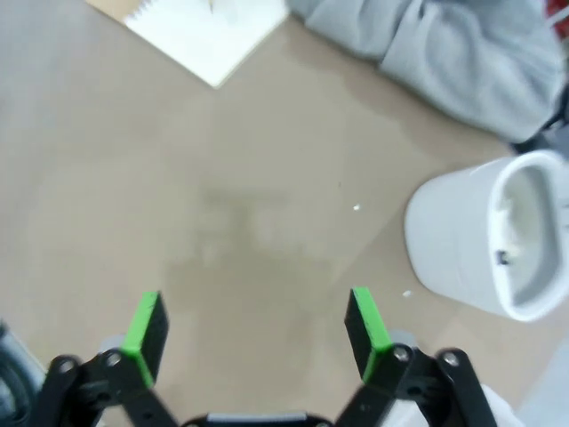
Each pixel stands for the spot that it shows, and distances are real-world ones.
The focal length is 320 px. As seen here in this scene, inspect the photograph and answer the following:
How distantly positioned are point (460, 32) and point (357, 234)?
24.5 cm

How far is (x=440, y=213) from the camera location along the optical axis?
0.858 ft

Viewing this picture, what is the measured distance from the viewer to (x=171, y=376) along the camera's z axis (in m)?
0.298

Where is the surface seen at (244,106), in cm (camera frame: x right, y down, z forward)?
(-4.1, -11.3, 30.8)

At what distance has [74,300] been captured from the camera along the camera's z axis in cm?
28.6

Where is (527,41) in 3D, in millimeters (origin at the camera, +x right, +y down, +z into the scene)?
(273, -201, 248)

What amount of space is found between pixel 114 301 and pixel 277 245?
178mm

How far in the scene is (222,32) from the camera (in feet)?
0.997

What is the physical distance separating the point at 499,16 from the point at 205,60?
326 mm

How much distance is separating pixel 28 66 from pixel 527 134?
62.6cm

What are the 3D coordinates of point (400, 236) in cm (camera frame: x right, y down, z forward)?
(12.2, 1.7, 32.8)

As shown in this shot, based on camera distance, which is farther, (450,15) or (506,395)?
(506,395)

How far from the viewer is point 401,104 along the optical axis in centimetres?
32.9

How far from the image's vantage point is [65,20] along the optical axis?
0.923ft

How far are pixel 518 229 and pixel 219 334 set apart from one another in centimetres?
33.6

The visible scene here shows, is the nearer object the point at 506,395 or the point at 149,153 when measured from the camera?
the point at 149,153

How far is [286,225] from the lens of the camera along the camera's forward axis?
1.029 ft

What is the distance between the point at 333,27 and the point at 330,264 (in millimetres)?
243

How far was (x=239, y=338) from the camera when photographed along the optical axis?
307mm

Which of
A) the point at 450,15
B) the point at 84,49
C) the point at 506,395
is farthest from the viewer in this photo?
the point at 506,395

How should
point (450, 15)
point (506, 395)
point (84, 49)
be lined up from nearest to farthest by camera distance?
point (450, 15), point (84, 49), point (506, 395)

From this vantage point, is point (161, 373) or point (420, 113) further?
point (420, 113)

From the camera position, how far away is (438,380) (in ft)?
0.299
